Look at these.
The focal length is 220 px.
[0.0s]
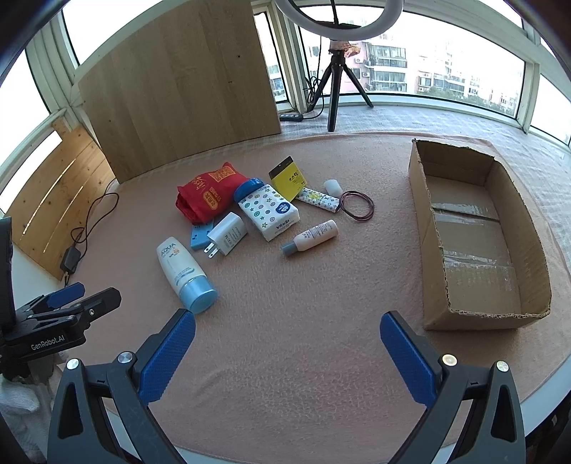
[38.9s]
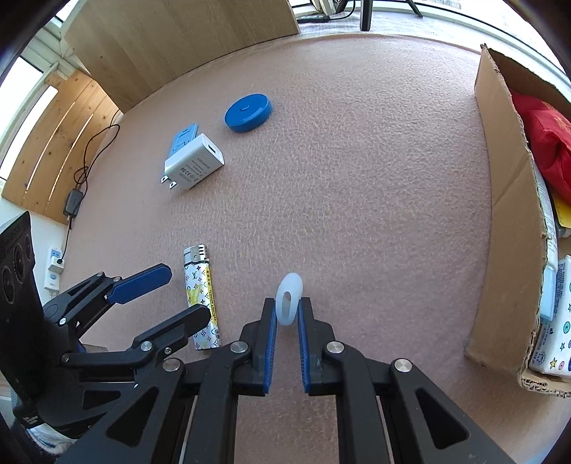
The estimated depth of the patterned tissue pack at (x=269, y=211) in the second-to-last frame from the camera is 0.28 meters.
